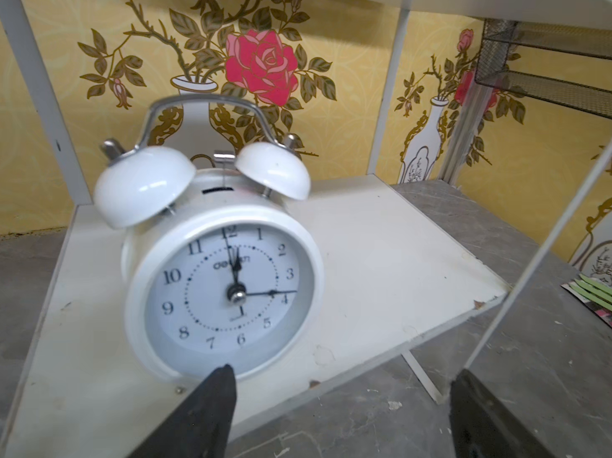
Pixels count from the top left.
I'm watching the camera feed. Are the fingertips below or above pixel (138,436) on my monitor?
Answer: above
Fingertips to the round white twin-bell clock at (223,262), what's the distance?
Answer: 2.3in
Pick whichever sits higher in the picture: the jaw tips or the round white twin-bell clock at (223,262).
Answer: the round white twin-bell clock at (223,262)
